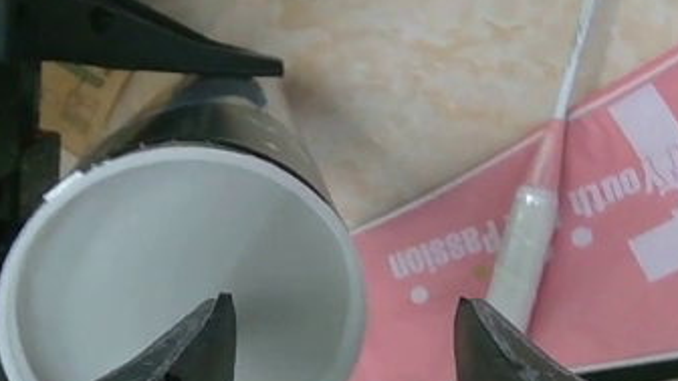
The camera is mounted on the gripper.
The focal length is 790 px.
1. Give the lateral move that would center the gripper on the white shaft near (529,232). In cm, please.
9.5 cm right
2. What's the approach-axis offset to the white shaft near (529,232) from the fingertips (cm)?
19.0 cm
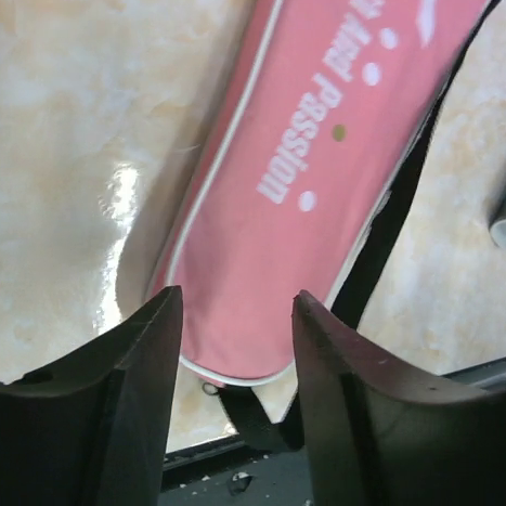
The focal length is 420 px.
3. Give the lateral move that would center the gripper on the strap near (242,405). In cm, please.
0.4 cm right
